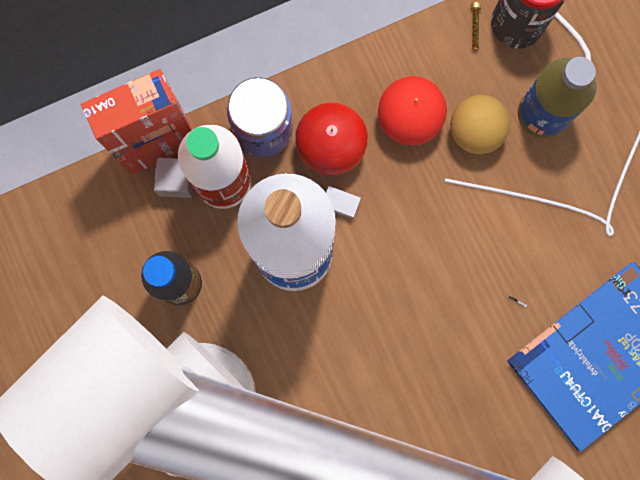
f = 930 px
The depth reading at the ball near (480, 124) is 101.5 cm.
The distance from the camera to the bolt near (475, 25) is 108.8 cm.
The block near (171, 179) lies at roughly 103.5 cm from the camera.
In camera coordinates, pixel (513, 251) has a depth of 106.2 cm.
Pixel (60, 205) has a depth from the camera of 107.0 cm.
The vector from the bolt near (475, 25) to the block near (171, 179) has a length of 39.7 cm.
